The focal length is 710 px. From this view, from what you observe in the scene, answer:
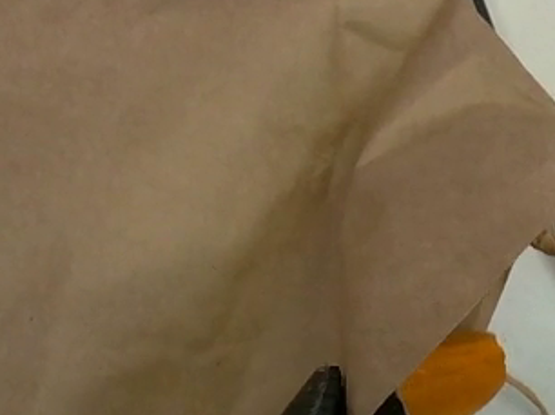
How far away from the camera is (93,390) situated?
0.266 metres

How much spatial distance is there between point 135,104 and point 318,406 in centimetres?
19.8

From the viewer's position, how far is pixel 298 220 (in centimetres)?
27.4

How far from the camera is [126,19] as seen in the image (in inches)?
11.89

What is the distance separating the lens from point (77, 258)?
0.275 metres

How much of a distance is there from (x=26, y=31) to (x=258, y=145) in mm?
105

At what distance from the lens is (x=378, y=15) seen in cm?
25.8

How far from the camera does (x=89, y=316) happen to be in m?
0.269

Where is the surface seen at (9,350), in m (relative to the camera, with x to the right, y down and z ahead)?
(-0.095, 0.052, 0.270)

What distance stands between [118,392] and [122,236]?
5.7 centimetres

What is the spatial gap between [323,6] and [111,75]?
3.47 inches

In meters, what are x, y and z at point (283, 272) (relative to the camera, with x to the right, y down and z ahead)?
(0.003, 0.025, 0.272)

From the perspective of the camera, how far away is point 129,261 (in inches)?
10.69

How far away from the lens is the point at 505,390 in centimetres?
33.7

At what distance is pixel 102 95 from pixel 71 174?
0.034 meters

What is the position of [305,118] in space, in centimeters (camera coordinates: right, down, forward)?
(1.1, -3.3, 27.3)

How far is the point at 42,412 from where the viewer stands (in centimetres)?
26.5

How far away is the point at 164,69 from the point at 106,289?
8.8cm
